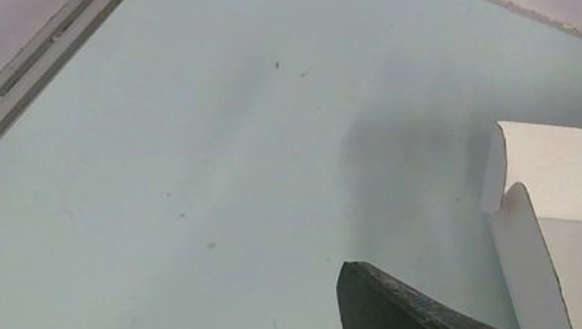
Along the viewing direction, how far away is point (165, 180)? 43.1 centimetres
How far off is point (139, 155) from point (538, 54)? 35.6 centimetres
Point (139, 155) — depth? 43.7 centimetres
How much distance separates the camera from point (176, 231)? 41.2 centimetres
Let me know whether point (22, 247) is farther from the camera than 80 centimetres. No
